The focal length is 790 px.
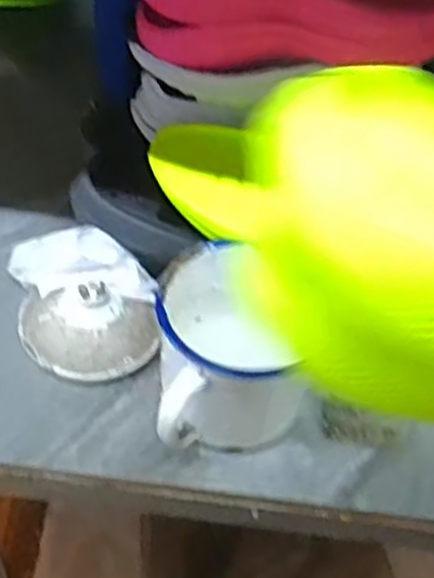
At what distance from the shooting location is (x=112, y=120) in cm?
70.2

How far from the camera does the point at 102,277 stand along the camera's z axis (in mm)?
575

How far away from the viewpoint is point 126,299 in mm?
566

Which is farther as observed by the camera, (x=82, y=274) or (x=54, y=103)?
(x=54, y=103)

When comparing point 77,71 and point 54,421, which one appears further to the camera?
point 77,71

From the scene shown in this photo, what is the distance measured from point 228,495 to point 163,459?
4.8 centimetres

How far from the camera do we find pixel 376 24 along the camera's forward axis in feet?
1.824

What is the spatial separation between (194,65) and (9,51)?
312mm

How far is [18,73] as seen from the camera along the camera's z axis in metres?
0.780

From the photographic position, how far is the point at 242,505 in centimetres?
52.4

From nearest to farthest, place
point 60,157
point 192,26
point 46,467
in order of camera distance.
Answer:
point 46,467 → point 192,26 → point 60,157

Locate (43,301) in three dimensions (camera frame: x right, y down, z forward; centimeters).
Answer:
(-12.4, 0.9, 56.6)

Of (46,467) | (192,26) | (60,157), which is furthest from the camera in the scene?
(60,157)

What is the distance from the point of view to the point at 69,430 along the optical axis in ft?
1.731

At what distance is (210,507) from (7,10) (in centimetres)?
60.9

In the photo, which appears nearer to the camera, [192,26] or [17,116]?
[192,26]

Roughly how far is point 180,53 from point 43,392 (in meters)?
0.266

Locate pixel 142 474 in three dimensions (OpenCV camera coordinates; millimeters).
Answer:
(-48, 118, 513)

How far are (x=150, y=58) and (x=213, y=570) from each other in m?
0.821

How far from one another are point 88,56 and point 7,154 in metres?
0.139

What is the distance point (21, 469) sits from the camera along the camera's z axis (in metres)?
0.515

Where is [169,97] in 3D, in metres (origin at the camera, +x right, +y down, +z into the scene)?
(-0.037, -0.149, 0.605)

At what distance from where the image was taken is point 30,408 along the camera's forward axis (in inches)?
21.25
